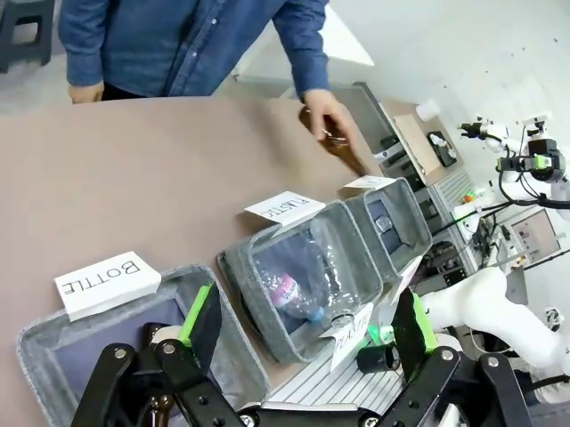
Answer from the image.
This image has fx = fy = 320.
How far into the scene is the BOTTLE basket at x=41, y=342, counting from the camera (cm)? Close to 31.0 cm.
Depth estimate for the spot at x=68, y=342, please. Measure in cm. Depth: 34.4 cm.
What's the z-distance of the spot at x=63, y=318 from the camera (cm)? Looks like 31.2 cm.
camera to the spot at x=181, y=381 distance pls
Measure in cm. Around 8.6 cm.
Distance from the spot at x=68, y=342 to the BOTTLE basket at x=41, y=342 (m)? Looks like 0.041 m.
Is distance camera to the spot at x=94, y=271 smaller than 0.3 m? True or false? False
